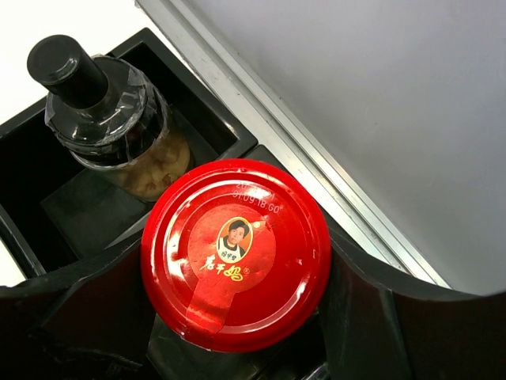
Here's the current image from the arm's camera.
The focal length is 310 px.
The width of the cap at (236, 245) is 7 cm.
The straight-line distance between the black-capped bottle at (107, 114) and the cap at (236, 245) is 10 cm.
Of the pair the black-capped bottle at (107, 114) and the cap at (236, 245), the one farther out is the black-capped bottle.
